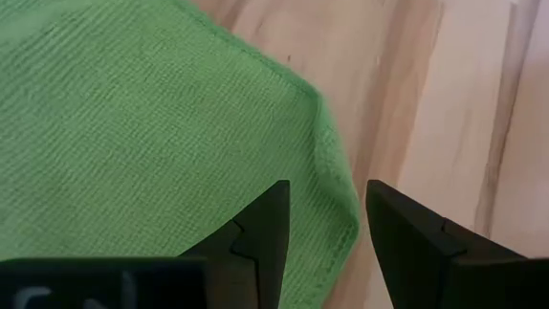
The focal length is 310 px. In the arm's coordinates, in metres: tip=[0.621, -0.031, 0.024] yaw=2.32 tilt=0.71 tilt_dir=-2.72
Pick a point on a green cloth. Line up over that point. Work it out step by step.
Green cloth: at (158, 121)
Spot straight below the gripper: (317, 197)
Gap right in the image ≈ -0.065 m
Gap up in the image ≈ 0.026 m
Image right, in the arm's axes = (cos(yaw), sin(yaw)) = (cos(2.32), sin(2.32)) = (-0.681, 0.732)
Image up, in the arm's axes = (-sin(yaw), cos(yaw)) = (-0.732, -0.681)
Move = gap right · image right + gap up · image up = -0.065 · (-0.681, 0.732) + 0.026 · (-0.732, -0.681) = (0.025, -0.065) m
New position = tip + move = (0.621, -0.031) + (0.025, -0.065) = (0.646, -0.096) m
Distance to move = √(0.025² + (-0.065)²) = 0.070 m
Lined up to begin with (within 0.02 m)? 0.070 ≥ 0.02, so no
